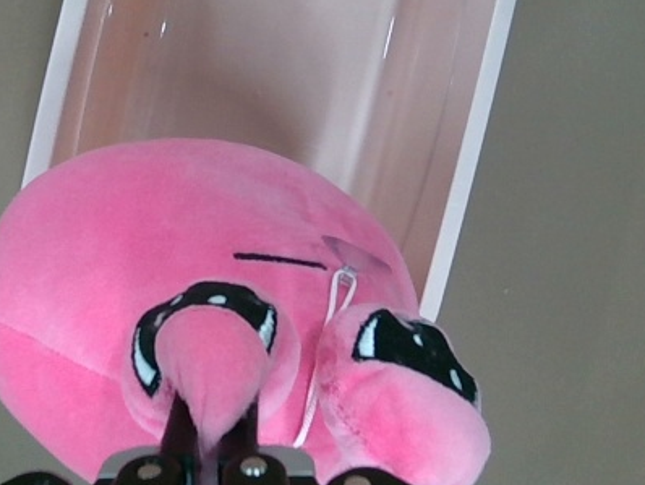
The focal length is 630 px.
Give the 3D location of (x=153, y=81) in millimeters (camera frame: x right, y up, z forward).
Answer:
(-125, 118, 445)

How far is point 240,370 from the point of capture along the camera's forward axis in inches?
5.94

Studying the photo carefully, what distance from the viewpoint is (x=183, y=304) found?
0.553 feet

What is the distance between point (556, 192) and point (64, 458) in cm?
43.8

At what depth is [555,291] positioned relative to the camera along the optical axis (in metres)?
0.534

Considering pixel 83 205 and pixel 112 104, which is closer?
pixel 83 205

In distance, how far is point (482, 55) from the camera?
0.352m

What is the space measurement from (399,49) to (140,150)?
0.292m

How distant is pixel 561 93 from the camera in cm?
51.2

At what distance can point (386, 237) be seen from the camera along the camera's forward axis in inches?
8.89

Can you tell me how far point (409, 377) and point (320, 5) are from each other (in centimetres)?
36.0

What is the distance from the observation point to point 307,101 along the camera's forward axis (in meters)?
0.470

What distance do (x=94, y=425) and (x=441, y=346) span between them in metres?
0.105

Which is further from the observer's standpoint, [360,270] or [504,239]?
[504,239]

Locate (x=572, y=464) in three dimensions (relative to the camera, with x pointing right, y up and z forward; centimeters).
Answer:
(20.6, -18.3, 55.7)

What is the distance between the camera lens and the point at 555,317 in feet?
1.762

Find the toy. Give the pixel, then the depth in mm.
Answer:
(93, 284), 195 mm

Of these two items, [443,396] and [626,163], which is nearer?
[443,396]
